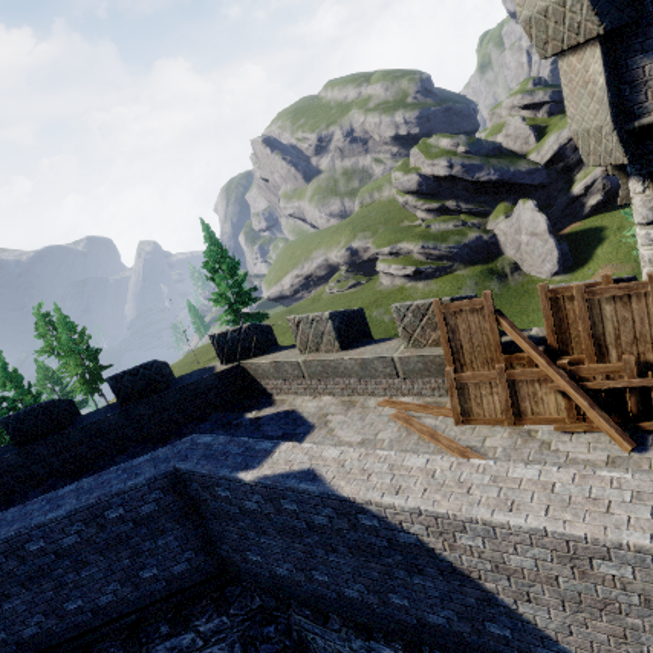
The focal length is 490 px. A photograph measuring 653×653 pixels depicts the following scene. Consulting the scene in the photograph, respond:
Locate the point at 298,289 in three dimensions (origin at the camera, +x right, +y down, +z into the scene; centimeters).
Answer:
(-427, -589, 7690)

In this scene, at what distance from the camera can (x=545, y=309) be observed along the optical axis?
27.3ft

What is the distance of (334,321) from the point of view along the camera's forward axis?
1150 cm

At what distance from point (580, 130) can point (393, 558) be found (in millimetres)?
6886

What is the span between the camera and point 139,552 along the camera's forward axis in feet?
31.8

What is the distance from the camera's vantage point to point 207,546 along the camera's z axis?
32.5 feet

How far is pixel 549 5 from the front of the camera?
6.48 m

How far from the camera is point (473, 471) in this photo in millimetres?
6426

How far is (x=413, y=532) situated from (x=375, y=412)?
4.33 metres

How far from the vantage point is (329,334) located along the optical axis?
38.2 ft

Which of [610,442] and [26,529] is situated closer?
[610,442]

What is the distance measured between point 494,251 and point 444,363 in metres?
55.0

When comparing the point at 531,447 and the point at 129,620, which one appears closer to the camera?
the point at 531,447

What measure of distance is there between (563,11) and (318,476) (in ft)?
24.0

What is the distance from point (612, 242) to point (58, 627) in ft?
188

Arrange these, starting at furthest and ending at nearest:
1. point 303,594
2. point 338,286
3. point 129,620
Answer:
point 338,286, point 129,620, point 303,594

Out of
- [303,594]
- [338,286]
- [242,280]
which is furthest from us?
[338,286]

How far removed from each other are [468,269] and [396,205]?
19.2 m

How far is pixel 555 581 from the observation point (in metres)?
5.56

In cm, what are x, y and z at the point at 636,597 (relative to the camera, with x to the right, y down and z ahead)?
(318, 276, 506)

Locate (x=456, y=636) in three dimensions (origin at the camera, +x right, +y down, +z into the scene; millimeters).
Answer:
(1838, 4364, 7008)

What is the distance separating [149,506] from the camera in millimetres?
9465

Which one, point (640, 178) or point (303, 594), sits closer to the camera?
point (640, 178)
